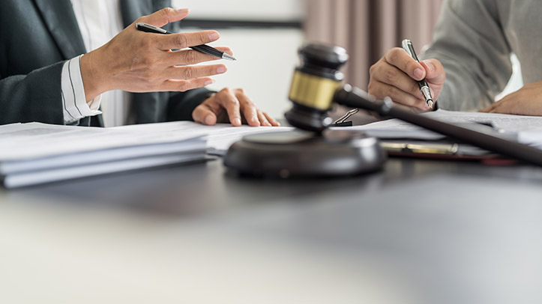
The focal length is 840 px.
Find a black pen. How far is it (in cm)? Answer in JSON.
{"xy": [196, 47], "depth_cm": 94.0}
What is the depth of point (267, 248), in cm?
54.2
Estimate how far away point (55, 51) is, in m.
1.29
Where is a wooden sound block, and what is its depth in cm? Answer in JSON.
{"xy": [306, 154], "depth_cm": 64.8}
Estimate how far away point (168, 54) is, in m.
1.01
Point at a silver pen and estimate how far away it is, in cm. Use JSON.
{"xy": [420, 82], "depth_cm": 103.8}
